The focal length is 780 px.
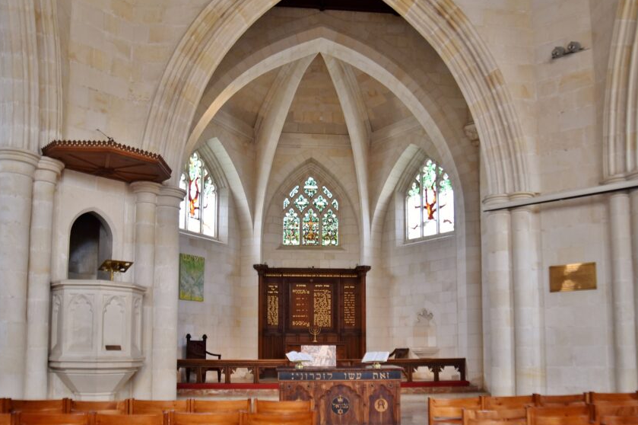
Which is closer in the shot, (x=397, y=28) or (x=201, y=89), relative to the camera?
(x=201, y=89)

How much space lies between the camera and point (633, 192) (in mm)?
11584

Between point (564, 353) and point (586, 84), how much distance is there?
4318mm

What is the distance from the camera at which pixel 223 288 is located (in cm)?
2069

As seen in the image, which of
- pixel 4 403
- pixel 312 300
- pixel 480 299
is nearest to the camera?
pixel 4 403

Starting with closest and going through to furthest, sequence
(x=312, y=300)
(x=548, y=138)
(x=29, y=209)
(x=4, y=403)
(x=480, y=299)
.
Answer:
1. (x=4, y=403)
2. (x=29, y=209)
3. (x=548, y=138)
4. (x=480, y=299)
5. (x=312, y=300)

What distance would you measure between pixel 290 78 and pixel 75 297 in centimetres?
1096

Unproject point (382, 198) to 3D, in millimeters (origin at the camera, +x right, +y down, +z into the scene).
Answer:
(1750, -390, 21639)

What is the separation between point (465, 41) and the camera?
1347cm

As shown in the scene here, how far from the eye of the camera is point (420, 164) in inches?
839

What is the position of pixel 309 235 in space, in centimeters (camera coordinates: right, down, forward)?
(-26, 66, 2236)

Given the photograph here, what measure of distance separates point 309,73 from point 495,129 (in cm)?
898

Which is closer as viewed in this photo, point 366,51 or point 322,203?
point 366,51

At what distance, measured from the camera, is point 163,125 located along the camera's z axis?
1263 centimetres

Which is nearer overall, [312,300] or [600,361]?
[600,361]

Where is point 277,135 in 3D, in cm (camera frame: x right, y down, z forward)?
(-109, -204, 2094)

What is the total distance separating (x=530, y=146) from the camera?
42.6 ft

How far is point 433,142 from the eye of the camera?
17576 mm

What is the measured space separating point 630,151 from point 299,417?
7991 millimetres

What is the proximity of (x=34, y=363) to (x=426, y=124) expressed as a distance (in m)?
10.2

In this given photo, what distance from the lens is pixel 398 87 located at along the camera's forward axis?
693 inches

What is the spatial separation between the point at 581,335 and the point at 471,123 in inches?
242

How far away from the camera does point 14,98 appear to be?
10800mm
